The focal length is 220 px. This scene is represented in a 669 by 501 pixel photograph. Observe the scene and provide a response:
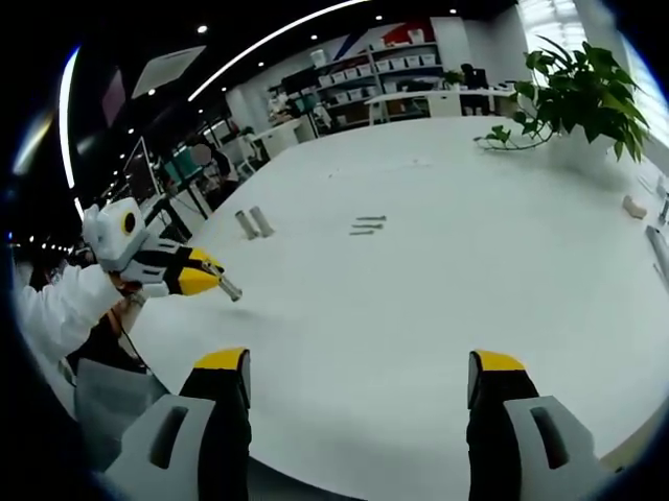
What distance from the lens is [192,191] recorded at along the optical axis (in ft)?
5.595

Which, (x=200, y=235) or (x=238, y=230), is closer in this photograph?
(x=238, y=230)

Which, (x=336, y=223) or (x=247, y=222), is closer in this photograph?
(x=336, y=223)

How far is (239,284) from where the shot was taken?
1.131 ft

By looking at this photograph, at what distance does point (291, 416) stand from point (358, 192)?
40.7 cm

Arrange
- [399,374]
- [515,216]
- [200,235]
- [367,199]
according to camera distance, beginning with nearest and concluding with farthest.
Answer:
[399,374] < [515,216] < [367,199] < [200,235]

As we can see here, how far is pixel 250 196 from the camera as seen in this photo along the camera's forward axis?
0.672m

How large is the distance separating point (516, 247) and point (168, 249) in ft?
1.451

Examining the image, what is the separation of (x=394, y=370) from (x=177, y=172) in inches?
83.44

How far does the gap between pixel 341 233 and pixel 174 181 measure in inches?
84.67

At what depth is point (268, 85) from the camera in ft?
13.830

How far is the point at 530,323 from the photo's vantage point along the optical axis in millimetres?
161

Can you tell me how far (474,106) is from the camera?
8.602ft

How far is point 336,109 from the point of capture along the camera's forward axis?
4475 mm

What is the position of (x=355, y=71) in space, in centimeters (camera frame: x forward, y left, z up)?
(372.7, -17.2, 415.6)

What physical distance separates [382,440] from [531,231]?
319mm

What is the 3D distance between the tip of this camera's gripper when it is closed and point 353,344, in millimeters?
94

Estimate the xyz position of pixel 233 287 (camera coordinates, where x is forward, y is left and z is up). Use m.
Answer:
(0.240, 0.137, -0.038)

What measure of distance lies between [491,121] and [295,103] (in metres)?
3.833

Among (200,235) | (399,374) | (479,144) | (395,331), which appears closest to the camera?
(399,374)

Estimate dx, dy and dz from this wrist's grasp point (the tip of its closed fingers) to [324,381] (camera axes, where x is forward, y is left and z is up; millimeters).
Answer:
(67, 27, -61)

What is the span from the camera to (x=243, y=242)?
17.64 inches

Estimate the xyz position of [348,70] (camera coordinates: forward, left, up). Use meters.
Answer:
(3.750, -0.008, 4.221)

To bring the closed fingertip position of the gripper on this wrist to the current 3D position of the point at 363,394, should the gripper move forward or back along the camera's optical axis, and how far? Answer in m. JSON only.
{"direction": "forward", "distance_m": 0.048}

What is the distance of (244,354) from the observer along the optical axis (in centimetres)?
9.4

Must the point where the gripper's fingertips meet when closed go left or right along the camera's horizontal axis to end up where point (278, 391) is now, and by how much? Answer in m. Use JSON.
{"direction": "left", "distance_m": 0.077}

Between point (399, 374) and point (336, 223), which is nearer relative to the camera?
point (399, 374)
